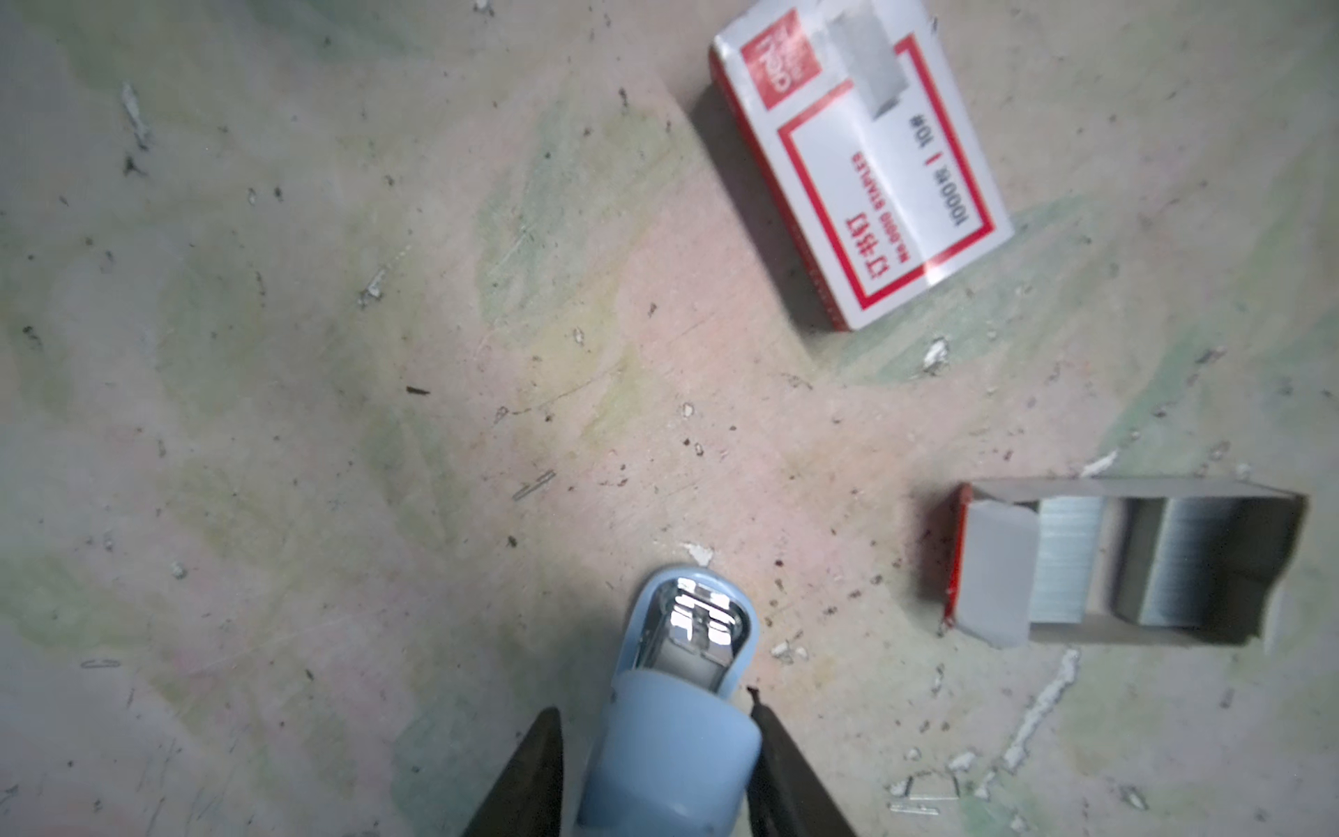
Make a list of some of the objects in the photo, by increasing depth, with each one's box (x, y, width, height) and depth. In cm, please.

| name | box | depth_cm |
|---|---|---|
| white red staple box | [711, 0, 302, 330] | 7.8 |
| open cardboard box | [946, 478, 361, 169] | 9.4 |

